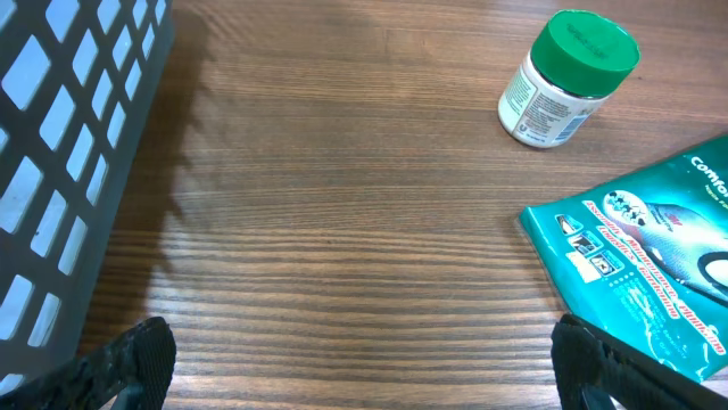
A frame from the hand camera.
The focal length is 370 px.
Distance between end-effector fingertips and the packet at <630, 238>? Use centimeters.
~24.4 centimeters
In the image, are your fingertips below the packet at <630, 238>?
yes
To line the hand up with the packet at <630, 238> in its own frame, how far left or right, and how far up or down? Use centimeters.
right 18.4 centimeters / down 6.0 centimeters
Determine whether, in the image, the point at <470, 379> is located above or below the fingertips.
below
